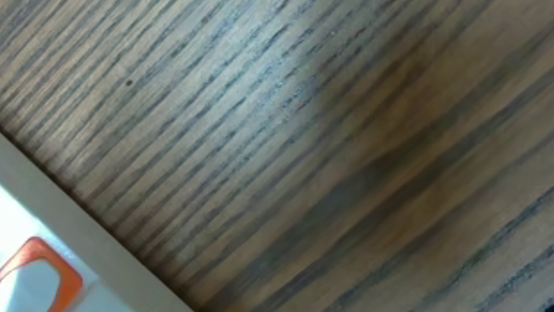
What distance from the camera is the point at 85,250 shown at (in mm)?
126

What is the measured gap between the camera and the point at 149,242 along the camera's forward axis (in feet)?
0.455

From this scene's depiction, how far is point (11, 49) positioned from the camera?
0.449ft

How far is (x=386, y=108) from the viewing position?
0.127m

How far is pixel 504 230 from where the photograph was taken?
4.99 inches

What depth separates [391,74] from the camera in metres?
0.125

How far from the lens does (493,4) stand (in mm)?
120

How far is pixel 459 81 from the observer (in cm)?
12.4

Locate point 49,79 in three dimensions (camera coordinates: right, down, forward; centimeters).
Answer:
(-5.5, -1.8, 13.6)

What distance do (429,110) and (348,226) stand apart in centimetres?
3.1

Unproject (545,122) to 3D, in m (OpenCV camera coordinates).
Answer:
(0.056, -0.007, 0.123)

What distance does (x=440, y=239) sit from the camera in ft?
0.424

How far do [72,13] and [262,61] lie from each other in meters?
0.047

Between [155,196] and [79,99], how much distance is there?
29mm

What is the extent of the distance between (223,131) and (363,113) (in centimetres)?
3.2

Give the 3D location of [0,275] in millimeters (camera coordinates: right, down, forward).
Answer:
(-57, 25, 119)

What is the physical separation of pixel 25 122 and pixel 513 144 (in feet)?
0.367
